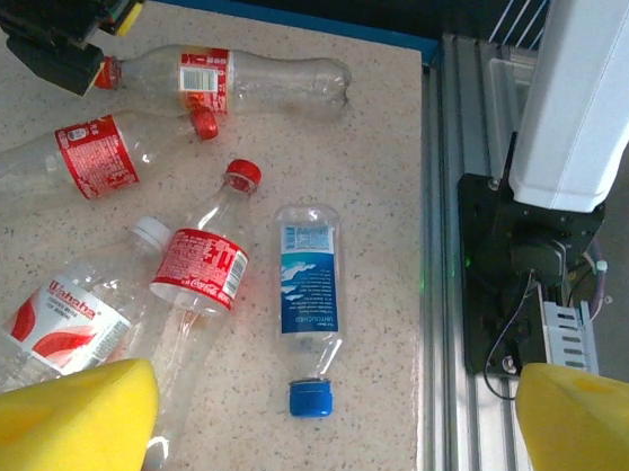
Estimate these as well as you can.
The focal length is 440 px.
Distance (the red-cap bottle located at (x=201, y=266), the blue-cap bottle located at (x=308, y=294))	80 mm.
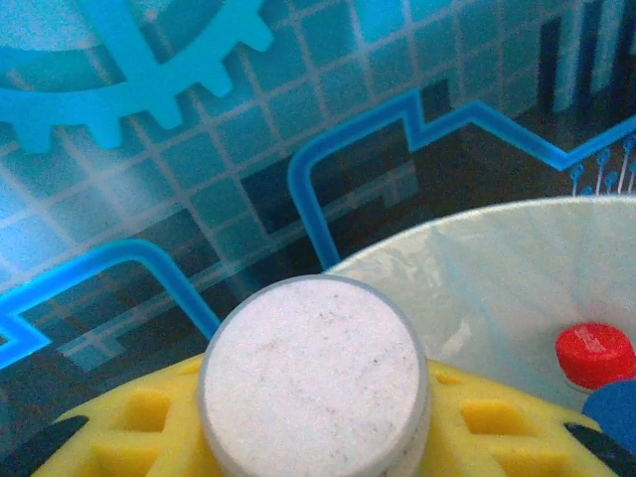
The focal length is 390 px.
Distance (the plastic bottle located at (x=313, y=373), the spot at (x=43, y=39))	224 mm.
